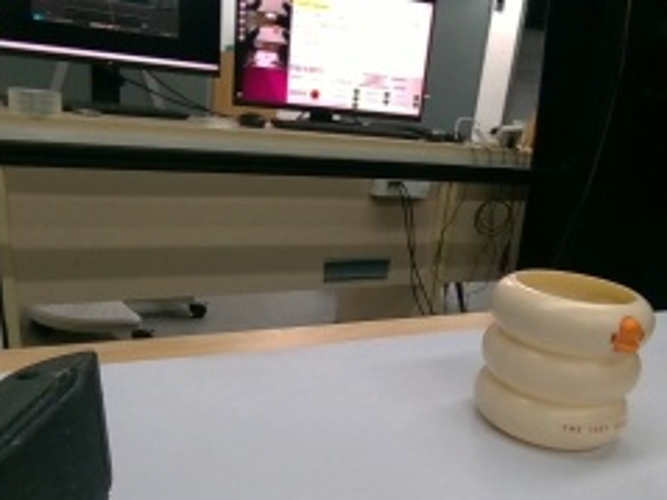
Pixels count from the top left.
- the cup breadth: 10 cm
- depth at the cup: 37 cm
